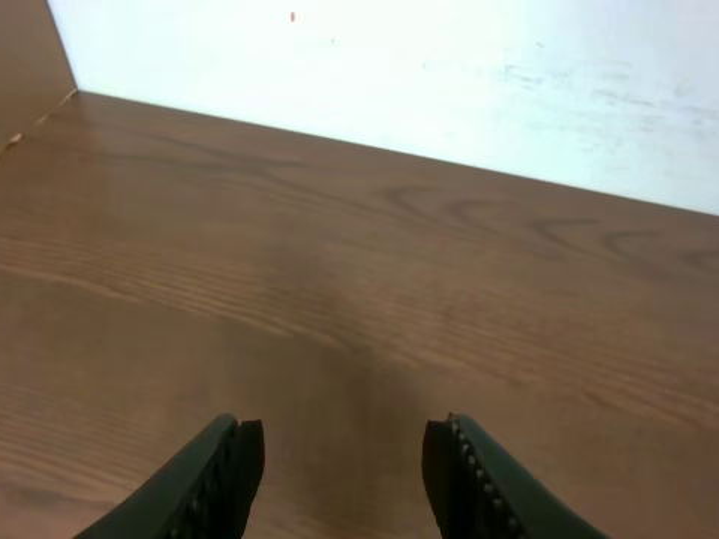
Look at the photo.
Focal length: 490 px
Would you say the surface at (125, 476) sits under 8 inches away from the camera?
No

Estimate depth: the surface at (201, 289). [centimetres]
52.2 centimetres

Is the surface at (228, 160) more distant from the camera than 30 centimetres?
Yes

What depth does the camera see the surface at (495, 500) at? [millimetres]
69 millimetres

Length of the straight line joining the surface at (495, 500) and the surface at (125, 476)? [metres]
0.408 metres

